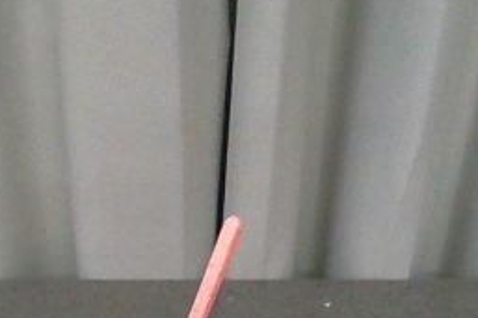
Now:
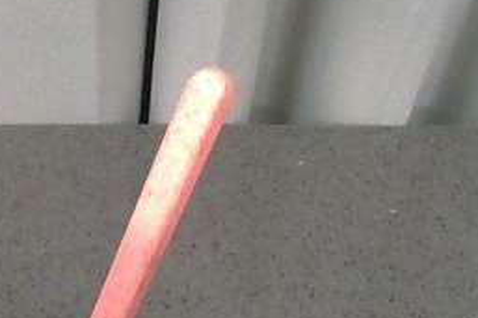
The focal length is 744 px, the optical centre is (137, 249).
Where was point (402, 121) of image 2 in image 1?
[405, 276]
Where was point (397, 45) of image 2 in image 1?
[392, 221]
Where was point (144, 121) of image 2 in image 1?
hidden
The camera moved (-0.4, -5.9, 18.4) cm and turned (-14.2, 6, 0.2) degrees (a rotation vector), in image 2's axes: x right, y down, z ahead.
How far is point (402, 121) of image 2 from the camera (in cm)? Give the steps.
Match in image 1: (405, 276)
Lens distortion: small
With the camera's turn undone = (405, 276) rotated by (14.2, -6, -0.2) degrees = (324, 90)
Disparity in x = 324 − 402 = -78 px
Pixels from centre = 324 − 137 = 187 px
Depth = (focal length × move right − pixels from centre × move ahead) ÷ disparity = (744 × (-0.4) − 187 × 18.4) ÷ (-78) = (-297.6 − 3440.8) ÷ (-78) = -3738.4 ÷ (-78) = 47.9 cm
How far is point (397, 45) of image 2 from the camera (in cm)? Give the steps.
Match in image 1: (392, 221)
Lens distortion: small
With the camera's turn undone = (392, 221) rotated by (14.2, -6, -0.2) degrees = (315, 34)
Disparity in x = 315 − 397 = -82 px
Pixels from centre = 315 − 137 = 178 px
Depth = (focal length × move right − pixels from centre × move ahead) ÷ disparity = (744 × (-0.4) − 178 × 18.4) ÷ (-82) = (-297.6 − 3275.2) ÷ (-82) = -3572.8 ÷ (-82) = 43.6 cm
